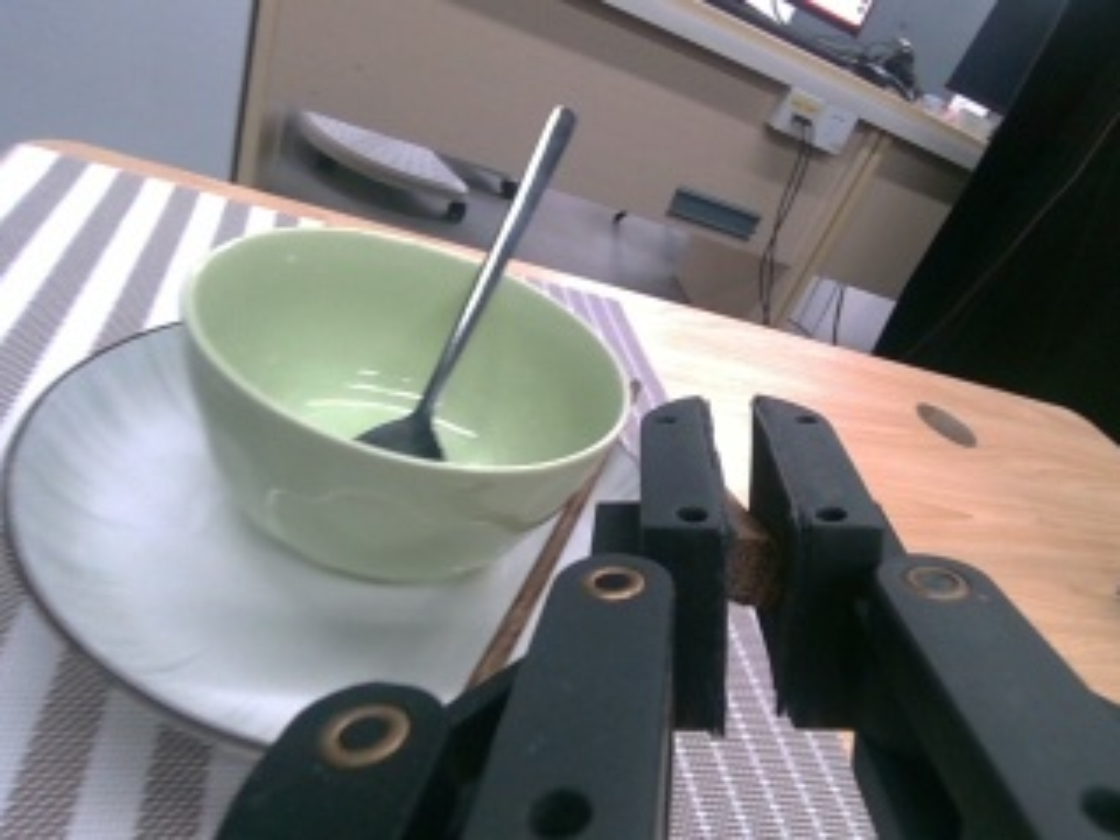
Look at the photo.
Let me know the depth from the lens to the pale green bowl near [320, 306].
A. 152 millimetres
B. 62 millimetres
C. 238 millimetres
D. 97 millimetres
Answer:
C.
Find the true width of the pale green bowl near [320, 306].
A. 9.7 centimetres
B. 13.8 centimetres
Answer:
A.
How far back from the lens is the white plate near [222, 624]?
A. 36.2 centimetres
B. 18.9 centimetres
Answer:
B.
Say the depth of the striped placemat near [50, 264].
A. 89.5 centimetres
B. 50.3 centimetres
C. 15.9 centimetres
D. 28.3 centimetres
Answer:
D.
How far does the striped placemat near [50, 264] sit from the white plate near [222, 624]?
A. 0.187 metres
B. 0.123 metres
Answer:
A.
